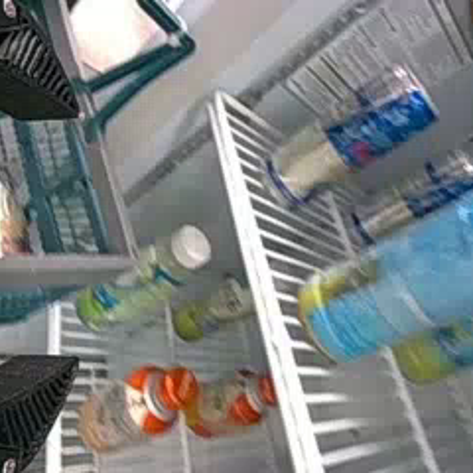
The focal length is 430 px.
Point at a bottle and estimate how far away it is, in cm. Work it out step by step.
Position in the image: (127, 412)
Edges: (123, 381), (154, 436)
Size in the image = √((154 − 123)² + (436 − 381)²) = 63 px
Actual size ≈ 5.7 cm
Depth = focal length × actual size / size in the image = 430 × 5.7 / 63 = 38.9 cm
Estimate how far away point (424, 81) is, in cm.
42.9
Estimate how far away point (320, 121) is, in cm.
32.5
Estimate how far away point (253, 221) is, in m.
0.304
